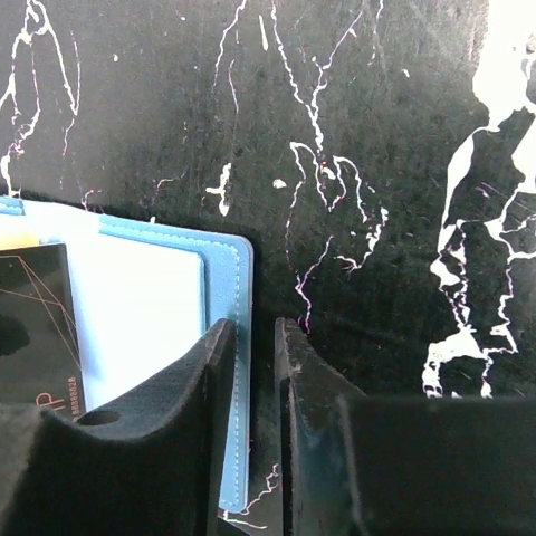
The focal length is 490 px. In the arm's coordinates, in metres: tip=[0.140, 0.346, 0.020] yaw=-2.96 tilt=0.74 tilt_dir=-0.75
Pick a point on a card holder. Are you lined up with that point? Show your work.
Card holder: at (51, 220)
Going straight down, the gripper lands at: (262, 322)
Offset right in the image ≈ -0.089 m
Offset up in the image ≈ 0.025 m
Image right, in the arm's axes = (cos(yaw), sin(yaw)) = (cos(-2.96), sin(-2.96)) = (-0.984, -0.181)
Image up, in the arm's axes = (-sin(yaw), cos(yaw)) = (0.181, -0.984)
Move = offset right · image right + offset up · image up = -0.089 · (-0.984, -0.181) + 0.025 · (0.181, -0.984) = (0.092, -0.008) m
Target = tip + move = (0.140, 0.346) + (0.092, -0.008) = (0.232, 0.338) m
Length of the move = √(0.092² + (-0.008)²) = 0.092 m
Lined up (within 0.02 m)? 0.092 ≥ 0.02, so no
